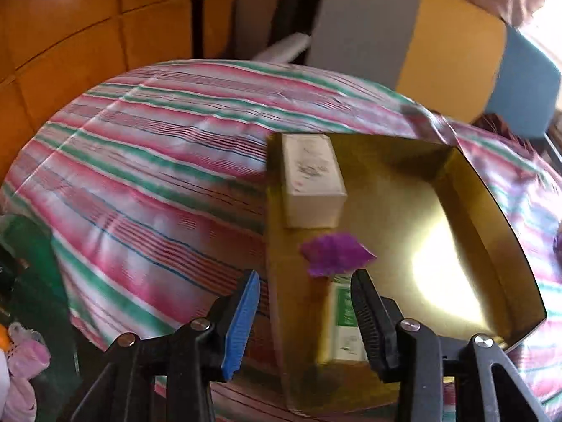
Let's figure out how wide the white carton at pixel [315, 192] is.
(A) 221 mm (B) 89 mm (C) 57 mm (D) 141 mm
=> C
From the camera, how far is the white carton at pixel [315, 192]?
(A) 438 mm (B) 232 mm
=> B
